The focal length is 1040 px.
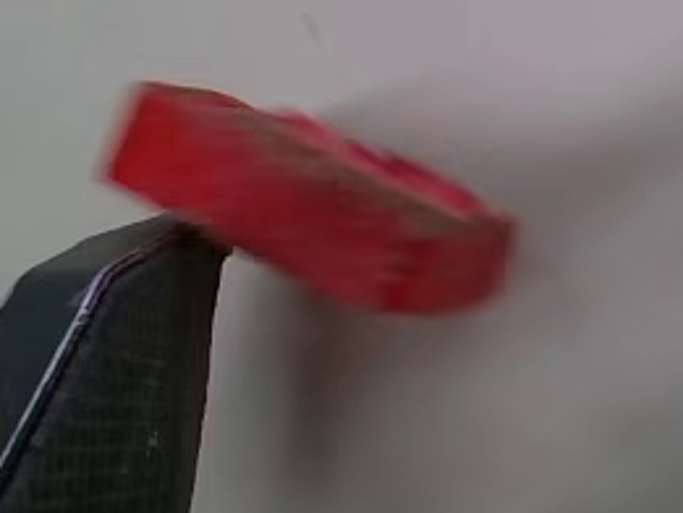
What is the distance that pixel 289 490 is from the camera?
0.109m

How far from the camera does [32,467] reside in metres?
0.065

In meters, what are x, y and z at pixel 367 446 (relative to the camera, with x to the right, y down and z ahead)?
(0.003, 0.020, 0.110)

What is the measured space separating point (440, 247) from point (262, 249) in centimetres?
1.6

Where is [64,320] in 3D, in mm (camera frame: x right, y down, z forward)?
(-18, 4, 74)

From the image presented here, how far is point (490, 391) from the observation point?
11.0cm

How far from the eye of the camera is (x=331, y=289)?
0.303 ft

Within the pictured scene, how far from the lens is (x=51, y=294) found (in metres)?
0.076

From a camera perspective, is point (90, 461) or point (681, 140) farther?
point (681, 140)

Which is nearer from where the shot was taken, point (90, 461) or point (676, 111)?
point (90, 461)

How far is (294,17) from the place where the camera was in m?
0.126

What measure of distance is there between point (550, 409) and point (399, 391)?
0.053ft

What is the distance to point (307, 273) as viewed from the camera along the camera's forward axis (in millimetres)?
93

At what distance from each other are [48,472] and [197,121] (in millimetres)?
37

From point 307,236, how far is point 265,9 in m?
0.045

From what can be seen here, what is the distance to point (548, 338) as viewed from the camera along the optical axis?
0.362 ft

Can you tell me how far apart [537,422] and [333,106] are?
0.044m

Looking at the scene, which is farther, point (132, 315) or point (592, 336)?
point (592, 336)

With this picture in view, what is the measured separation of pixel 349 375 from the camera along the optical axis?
0.113 m

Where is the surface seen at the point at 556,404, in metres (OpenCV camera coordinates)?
(0.022, 0.015, 0.108)
